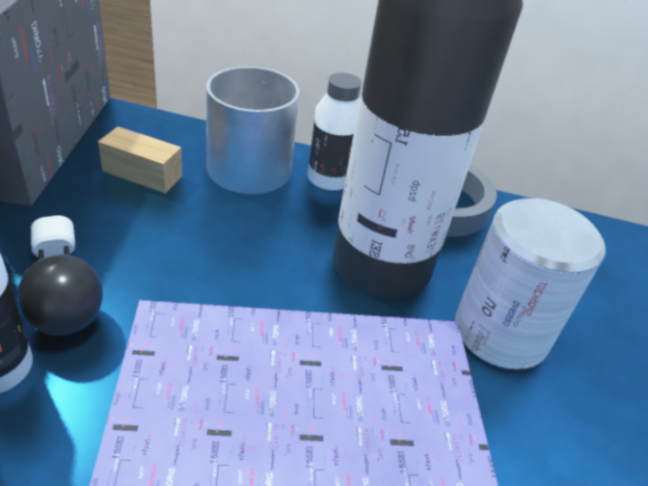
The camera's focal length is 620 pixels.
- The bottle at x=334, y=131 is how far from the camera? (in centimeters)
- ~56.4 centimeters.
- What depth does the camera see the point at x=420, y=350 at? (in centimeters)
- ~44.9 centimeters.
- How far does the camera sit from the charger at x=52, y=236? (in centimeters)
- ~47.7 centimeters.
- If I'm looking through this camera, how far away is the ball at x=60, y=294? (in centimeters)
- ~40.2 centimeters.
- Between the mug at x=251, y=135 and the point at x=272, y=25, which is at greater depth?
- The point at x=272, y=25.
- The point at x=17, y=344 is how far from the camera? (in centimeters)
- ~38.9 centimeters.
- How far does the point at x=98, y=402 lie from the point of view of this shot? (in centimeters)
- ~40.1 centimeters.
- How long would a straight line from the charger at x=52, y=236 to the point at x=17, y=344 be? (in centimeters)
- ~11.4 centimeters.
